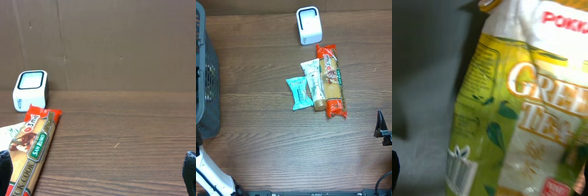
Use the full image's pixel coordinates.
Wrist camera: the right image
<question>Checking alignment with the yellow-green green tea pack at [543, 109]: does the arm go left or right?</question>
<answer>right</answer>
